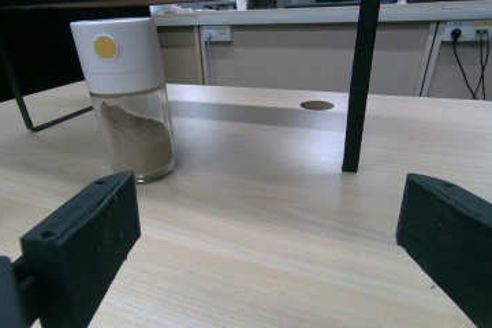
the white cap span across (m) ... 0.076
